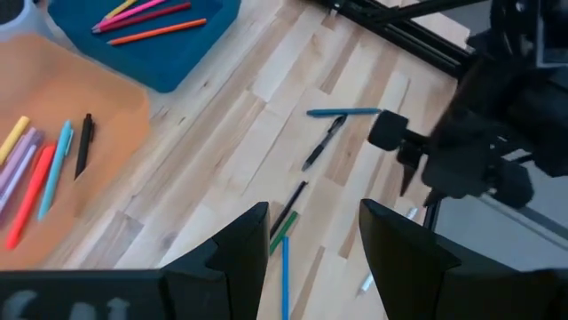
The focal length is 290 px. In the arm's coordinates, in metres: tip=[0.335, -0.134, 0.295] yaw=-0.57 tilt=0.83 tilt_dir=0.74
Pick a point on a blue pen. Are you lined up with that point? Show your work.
Blue pen: at (66, 138)
Spot straight below the gripper: (231, 275)
Offset right in the picture ≈ -0.234 m
Offset up in the picture ≈ 0.166 m
Picture right, in the arm's axes = (cos(yaw), sin(yaw)) = (cos(-0.57), sin(-0.57)) = (0.842, -0.540)
Picture up, in the arm's axes = (-sin(yaw), cos(yaw)) = (0.540, 0.842)
Move = offset right × picture right + offset up × picture up = -0.234 × (0.842, -0.540) + 0.166 × (0.540, 0.842) = (-0.107, 0.266) m
New position = tip + move = (0.335, -0.134) + (-0.107, 0.266) = (0.228, 0.132) m
Distance to move = √((-0.107)² + 0.266²) = 0.287 m
Lined up (within 0.02 m)? 0.287 ≥ 0.02, so no
